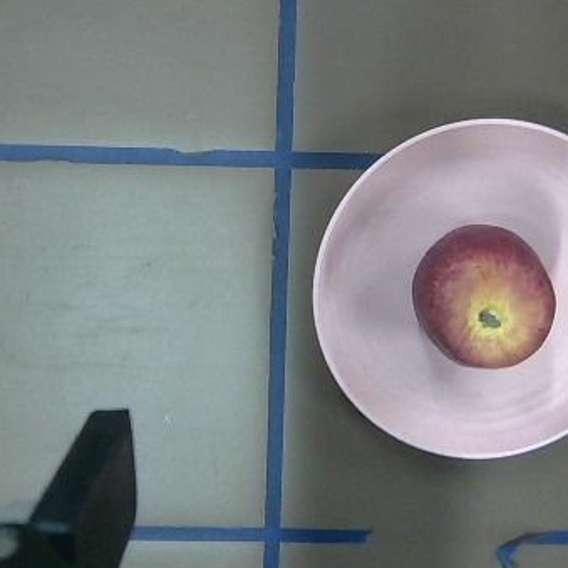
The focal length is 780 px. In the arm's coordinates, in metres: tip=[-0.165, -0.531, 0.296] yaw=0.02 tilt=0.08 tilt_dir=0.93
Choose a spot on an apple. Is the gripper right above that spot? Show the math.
Apple: pixel (485, 300)
Where the gripper would land: (317, 230)
Gap right in the image ~ 0.082 m
Gap up in the image ~ -0.029 m
Image right, in the arm's axes = (cos(yaw), sin(yaw)) = (cos(0.02), sin(0.02)) = (1.000, 0.020)
Image up, in the arm's axes = (-sin(yaw), cos(yaw)) = (-0.020, 1.000)
Move = gap right * image right + gap up * image up = 0.082 * (1.000, 0.020) + (-0.029) * (-0.020, 1.000) = (0.083, -0.027) m
Target = tip + move = (-0.165, -0.531) + (0.083, -0.027) = (-0.082, -0.558) m
Length of the move = sqrt(0.083**2 + (-0.027)**2) = 0.087 m
Lined up (within 0.02 m)? 0.087 >= 0.02, so no
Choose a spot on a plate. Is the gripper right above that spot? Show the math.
Plate: pixel (521, 176)
Where the gripper would land: (317, 230)
Gap right in the image ~ 0.118 m
Gap up in the image ~ 0.030 m
Image right, in the arm's axes = (cos(yaw), sin(yaw)) = (cos(0.02), sin(0.02)) = (1.000, 0.020)
Image up, in the arm's axes = (-sin(yaw), cos(yaw)) = (-0.020, 1.000)
Move = gap right * image right + gap up * image up = 0.118 * (1.000, 0.020) + 0.030 * (-0.020, 1.000) = (0.117, 0.032) m
Target = tip + move = (-0.165, -0.531) + (0.117, 0.032) = (-0.048, -0.499) m
Length of the move = sqrt(0.117**2 + 0.032**2) = 0.121 m
Lined up (within 0.02 m)? 0.121 >= 0.02, so no
